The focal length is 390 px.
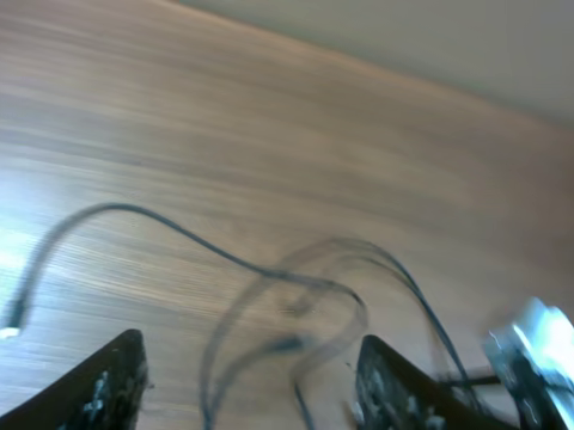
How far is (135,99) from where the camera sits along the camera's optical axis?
1.438 feet

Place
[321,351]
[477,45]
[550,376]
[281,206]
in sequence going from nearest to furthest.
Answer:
[550,376], [321,351], [281,206], [477,45]

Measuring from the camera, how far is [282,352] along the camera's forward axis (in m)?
0.388

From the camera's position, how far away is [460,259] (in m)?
0.489

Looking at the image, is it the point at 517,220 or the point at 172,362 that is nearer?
the point at 172,362

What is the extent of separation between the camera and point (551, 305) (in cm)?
50.3

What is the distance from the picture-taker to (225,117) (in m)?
0.464

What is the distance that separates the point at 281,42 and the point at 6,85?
13.40 inches

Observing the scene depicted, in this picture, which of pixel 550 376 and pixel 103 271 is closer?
pixel 550 376

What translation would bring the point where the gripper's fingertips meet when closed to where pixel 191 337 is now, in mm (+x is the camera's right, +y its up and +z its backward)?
(-84, -85, -273)

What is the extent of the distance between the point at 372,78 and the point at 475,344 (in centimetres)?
36.6

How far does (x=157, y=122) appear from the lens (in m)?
0.436

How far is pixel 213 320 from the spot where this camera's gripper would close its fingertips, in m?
0.300

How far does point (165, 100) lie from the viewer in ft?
1.472

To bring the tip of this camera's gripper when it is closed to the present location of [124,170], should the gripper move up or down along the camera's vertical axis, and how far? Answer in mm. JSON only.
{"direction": "up", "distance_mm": 82}

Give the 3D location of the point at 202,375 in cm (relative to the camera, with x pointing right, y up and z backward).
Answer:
(-8.0, -15.2, -35.9)

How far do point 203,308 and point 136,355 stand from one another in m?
0.303

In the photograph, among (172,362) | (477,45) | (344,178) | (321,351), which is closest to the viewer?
(172,362)

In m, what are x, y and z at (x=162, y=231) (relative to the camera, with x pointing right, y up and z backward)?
(-0.131, -0.017, -0.395)

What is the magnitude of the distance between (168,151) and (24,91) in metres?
0.170

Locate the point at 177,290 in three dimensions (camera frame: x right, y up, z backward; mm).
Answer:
(-109, -76, -379)

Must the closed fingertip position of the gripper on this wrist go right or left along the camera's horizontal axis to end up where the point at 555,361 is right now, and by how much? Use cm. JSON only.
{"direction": "right", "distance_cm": 13.3}

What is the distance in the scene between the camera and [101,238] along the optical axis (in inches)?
14.73

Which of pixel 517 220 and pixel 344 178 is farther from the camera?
pixel 517 220

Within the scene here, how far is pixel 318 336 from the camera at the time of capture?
0.404 meters

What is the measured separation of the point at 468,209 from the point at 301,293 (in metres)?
0.258

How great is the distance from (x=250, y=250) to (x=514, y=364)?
0.267 metres
